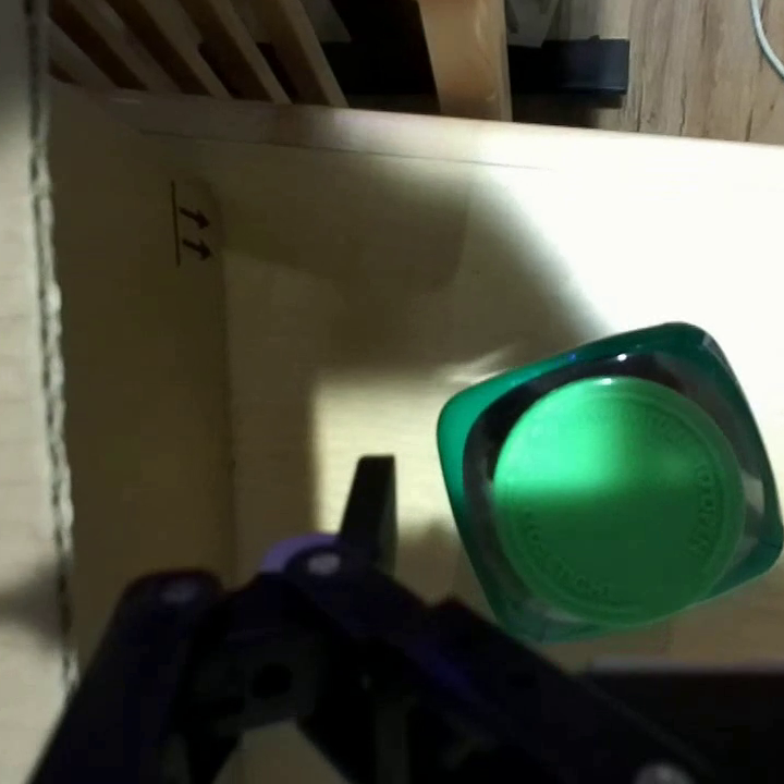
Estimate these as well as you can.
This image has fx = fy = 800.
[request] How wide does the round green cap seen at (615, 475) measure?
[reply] Roughly 5.5 cm
